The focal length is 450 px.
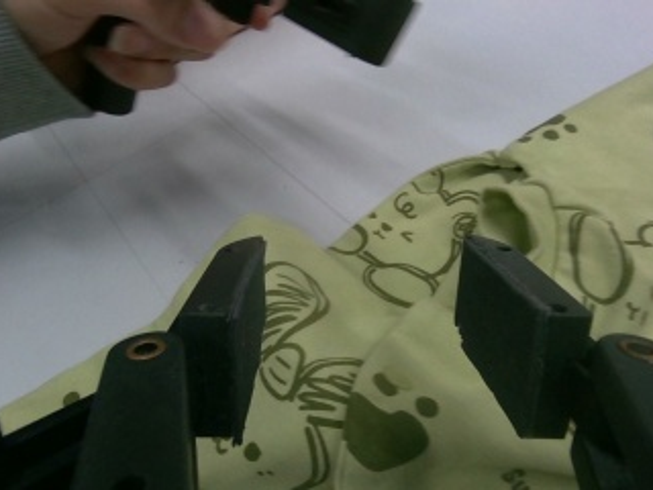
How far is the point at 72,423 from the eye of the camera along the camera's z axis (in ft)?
0.206

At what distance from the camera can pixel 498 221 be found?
180 millimetres

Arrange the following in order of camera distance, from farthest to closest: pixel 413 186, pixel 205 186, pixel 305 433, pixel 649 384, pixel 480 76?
pixel 480 76, pixel 205 186, pixel 413 186, pixel 305 433, pixel 649 384

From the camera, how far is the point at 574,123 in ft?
0.713

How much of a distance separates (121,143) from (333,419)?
242 mm

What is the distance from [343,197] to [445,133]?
0.244ft

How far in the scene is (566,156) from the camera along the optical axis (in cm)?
20.6

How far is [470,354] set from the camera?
10.2cm

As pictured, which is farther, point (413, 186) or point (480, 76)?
point (480, 76)

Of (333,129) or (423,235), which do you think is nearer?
(423,235)

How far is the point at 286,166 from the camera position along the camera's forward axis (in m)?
0.255

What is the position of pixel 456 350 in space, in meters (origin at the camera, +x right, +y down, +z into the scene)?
(0.041, 0.034, 0.142)

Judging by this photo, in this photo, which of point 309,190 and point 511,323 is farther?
point 309,190

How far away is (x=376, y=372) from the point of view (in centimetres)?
12.4

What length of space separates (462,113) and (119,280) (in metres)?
0.213

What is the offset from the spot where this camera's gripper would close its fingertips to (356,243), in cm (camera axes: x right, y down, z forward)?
(0.6, -0.7, 9.6)

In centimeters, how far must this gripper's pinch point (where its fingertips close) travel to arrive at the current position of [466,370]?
5.3

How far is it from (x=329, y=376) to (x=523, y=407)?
0.062m

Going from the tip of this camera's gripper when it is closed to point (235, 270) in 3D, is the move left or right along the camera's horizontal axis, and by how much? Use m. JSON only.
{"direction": "left", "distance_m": 0.025}

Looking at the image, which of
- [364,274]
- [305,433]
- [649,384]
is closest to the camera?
[649,384]

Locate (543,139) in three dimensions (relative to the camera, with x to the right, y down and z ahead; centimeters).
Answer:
(10.4, -5.0, 21.2)

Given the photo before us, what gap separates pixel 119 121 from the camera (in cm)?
30.2

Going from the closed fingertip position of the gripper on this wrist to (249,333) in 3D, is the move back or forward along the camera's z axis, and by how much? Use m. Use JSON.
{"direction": "back", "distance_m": 0.031}

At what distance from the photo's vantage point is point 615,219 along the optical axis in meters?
0.184

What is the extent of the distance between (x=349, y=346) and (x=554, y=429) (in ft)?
0.252

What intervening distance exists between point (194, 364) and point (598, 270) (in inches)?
5.86

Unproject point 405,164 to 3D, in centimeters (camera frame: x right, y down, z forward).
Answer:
(4.3, -4.5, 24.6)
